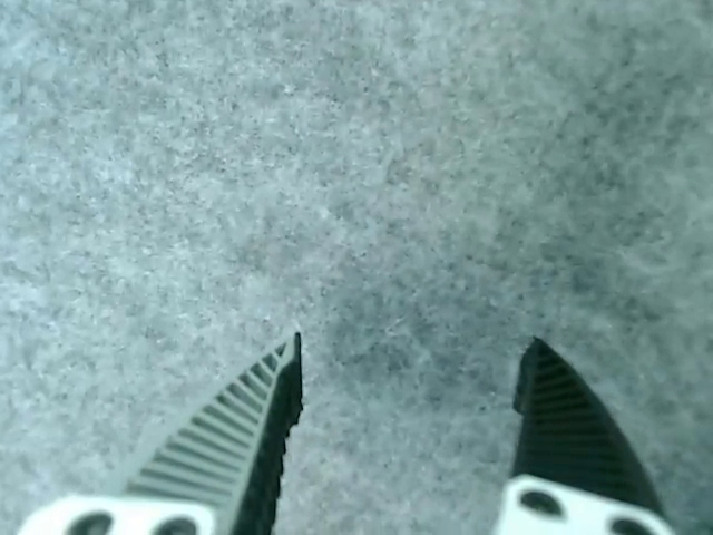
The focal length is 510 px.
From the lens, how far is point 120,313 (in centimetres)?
13.5

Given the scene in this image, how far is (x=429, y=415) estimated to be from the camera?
5.24 inches

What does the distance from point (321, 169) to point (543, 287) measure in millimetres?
64

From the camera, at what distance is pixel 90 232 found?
13.3 centimetres

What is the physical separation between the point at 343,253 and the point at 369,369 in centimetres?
3.1

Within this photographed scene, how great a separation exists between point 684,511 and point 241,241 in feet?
0.447

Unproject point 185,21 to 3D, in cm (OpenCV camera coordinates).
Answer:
(-4.0, -6.0, 12.8)

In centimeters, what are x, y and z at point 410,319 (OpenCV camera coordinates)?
(1.7, 1.5, 13.1)

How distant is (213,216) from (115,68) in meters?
0.045

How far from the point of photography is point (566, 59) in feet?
0.410

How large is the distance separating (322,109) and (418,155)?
27mm

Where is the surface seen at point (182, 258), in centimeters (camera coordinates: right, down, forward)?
(-4.2, -0.1, 13.2)

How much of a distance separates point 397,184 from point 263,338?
53 millimetres

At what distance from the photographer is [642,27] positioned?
12.4 centimetres

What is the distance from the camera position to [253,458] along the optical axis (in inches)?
3.31

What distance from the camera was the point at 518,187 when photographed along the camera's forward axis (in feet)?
0.419

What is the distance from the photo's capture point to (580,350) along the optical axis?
13.0 centimetres

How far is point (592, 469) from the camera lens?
0.081 metres
